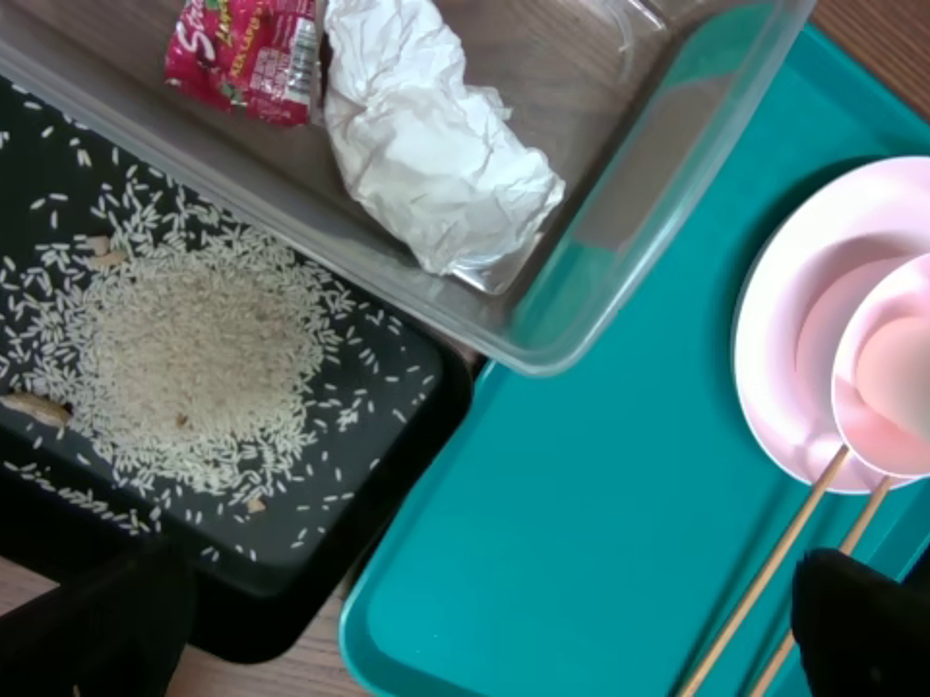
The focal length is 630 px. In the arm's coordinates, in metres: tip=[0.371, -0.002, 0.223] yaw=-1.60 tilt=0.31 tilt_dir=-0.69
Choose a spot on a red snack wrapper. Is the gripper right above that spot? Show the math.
Red snack wrapper: at (243, 51)
Spot straight below the gripper: (407, 321)
Gap right in the image: about -0.066 m
Gap up in the image: about 0.118 m
Image right, in the arm's axes = (cos(yaw), sin(yaw)) = (cos(-1.60), sin(-1.60)) = (-0.029, -1.000)
Image up, in the arm's axes = (-sin(yaw), cos(yaw)) = (1.000, -0.029)
Move = gap right * image right + gap up * image up = -0.066 * (-0.029, -1.000) + 0.118 * (1.000, -0.029) = (0.120, 0.063) m
Goal = tip + move = (0.371, -0.002) + (0.120, 0.063) = (0.491, 0.061) m
Length of the move = sqrt(0.120^2 + 0.063^2) = 0.136 m
Lined up (within 0.02 m)? 0.136 >= 0.02, so no
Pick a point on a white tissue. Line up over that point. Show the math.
White tissue: at (462, 190)
Spot straight below the gripper: (407, 321)
Gap right in the image: about 0.021 m
Gap up in the image: about 0.063 m
Image right, in the arm's axes = (cos(yaw), sin(yaw)) = (cos(-1.60), sin(-1.60)) = (-0.029, -1.000)
Image up, in the arm's axes = (-sin(yaw), cos(yaw)) = (1.000, -0.029)
Move = gap right * image right + gap up * image up = 0.021 * (-0.029, -1.000) + 0.063 * (1.000, -0.029) = (0.062, -0.023) m
Goal = tip + move = (0.371, -0.002) + (0.062, -0.023) = (0.433, -0.025) m
Length of the move = sqrt(0.062^2 + (-0.023)^2) = 0.066 m
Already lined up (within 0.02 m)? 0.066 >= 0.02, so no
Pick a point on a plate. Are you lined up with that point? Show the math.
Plate: at (905, 206)
Spot straight below the gripper: (407, 321)
Gap right in the image: about 0.260 m
Gap up in the image: about 0.062 m
Image right, in the arm's axes = (cos(yaw), sin(yaw)) = (cos(-1.60), sin(-1.60)) = (-0.029, -1.000)
Image up, in the arm's axes = (-sin(yaw), cos(yaw)) = (1.000, -0.029)
Move = gap right * image right + gap up * image up = 0.260 * (-0.029, -1.000) + 0.062 * (1.000, -0.029) = (0.054, -0.262) m
Goal = tip + move = (0.371, -0.002) + (0.054, -0.262) = (0.425, -0.264) m
Length of the move = sqrt(0.054^2 + (-0.262)^2) = 0.268 m
Lined up (within 0.02 m)? 0.268 >= 0.02, so no
